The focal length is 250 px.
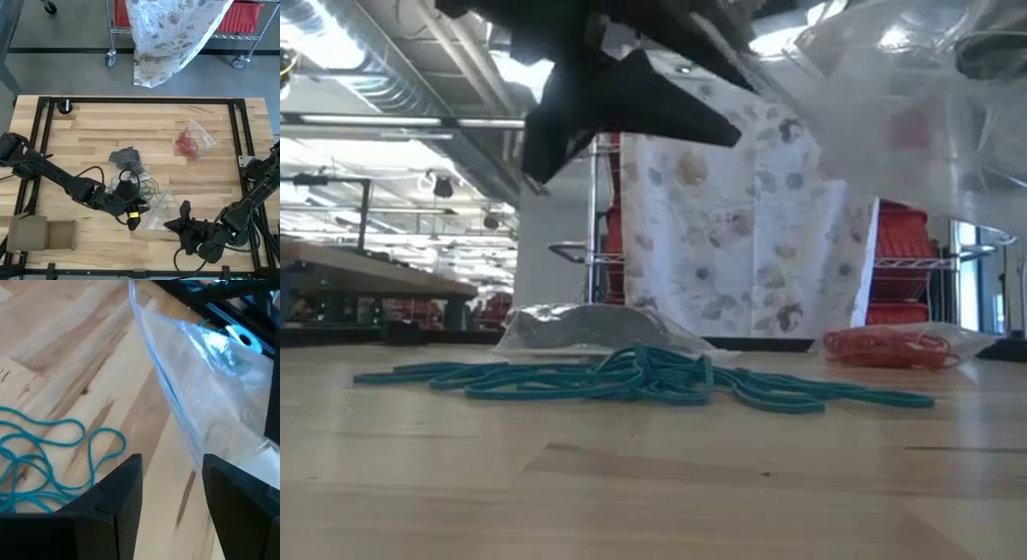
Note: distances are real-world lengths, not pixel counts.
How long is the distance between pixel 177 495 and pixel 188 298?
1.142 feet

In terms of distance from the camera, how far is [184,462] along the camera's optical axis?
0.270 meters

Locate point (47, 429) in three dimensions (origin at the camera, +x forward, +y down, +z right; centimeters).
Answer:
(22.4, 0.8, -8.3)

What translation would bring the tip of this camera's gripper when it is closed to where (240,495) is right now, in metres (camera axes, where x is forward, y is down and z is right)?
(-0.040, 0.001, 0.017)

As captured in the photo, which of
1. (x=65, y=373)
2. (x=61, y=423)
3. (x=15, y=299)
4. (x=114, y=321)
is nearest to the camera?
(x=61, y=423)

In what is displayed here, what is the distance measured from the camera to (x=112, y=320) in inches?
13.43

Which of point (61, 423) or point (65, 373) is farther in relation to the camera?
point (65, 373)

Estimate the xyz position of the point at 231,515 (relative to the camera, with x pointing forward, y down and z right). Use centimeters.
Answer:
(7.6, 2.9, 2.8)

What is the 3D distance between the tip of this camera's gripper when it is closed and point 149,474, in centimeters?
14.0

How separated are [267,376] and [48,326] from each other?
0.235 m

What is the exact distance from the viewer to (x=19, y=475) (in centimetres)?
19.5

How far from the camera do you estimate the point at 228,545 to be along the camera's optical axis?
0.078 m

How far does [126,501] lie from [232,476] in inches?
1.38

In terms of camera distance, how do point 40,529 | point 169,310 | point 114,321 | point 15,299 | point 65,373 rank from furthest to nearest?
1. point 169,310
2. point 114,321
3. point 15,299
4. point 65,373
5. point 40,529

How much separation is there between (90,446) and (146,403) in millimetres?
89

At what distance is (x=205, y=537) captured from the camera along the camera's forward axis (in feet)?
0.773

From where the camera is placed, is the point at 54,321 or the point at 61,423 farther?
the point at 54,321

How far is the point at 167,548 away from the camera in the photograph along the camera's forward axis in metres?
0.216

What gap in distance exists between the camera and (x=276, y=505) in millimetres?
61

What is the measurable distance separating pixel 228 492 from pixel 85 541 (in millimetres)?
48

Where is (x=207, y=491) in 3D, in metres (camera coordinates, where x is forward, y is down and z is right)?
(0.095, 0.027, 0.026)

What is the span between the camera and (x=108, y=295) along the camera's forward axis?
14.38 inches

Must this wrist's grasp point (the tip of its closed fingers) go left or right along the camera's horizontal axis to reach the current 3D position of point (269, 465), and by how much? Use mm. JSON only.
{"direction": "right", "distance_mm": 66}

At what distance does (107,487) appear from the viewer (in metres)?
0.072

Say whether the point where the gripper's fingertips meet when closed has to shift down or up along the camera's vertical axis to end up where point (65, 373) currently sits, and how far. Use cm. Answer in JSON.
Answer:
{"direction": "up", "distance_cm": 6.8}

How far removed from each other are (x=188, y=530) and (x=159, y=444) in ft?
0.292

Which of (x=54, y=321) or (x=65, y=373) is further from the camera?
(x=54, y=321)
